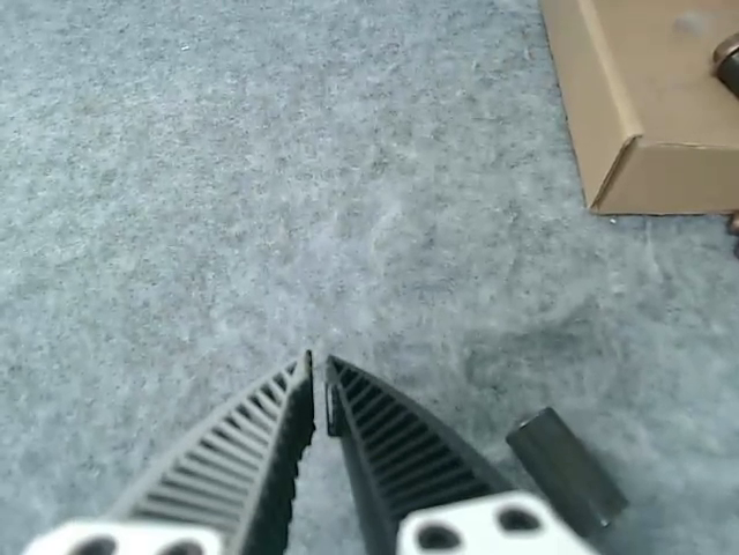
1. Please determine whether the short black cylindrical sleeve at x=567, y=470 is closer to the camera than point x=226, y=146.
yes
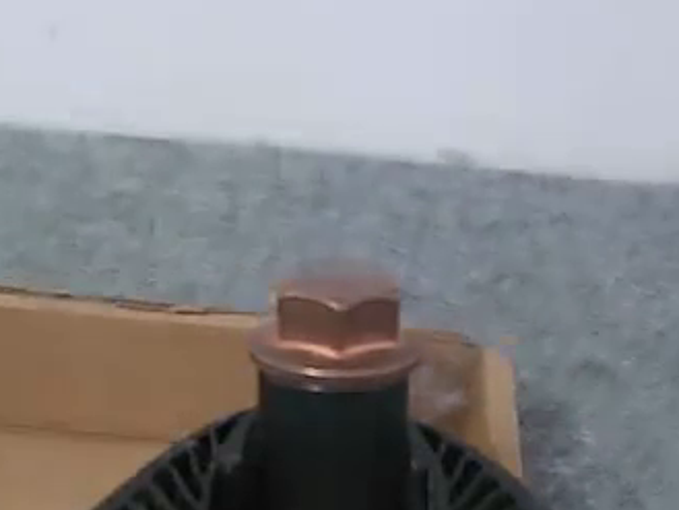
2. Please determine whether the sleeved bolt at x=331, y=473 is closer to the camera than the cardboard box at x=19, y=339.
yes
